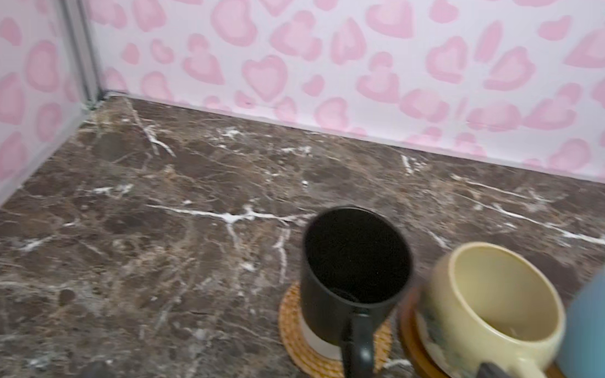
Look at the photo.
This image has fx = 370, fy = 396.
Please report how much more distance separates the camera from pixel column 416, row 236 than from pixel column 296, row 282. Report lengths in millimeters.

70

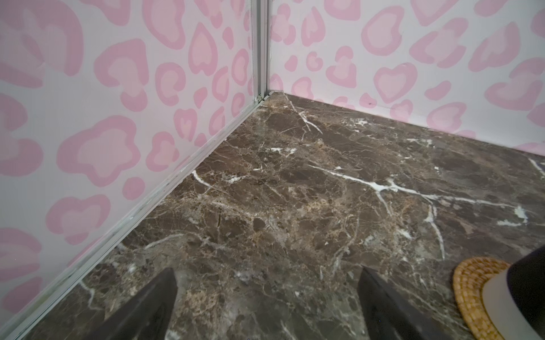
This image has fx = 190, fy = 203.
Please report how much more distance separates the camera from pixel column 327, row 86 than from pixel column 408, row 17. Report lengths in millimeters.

126

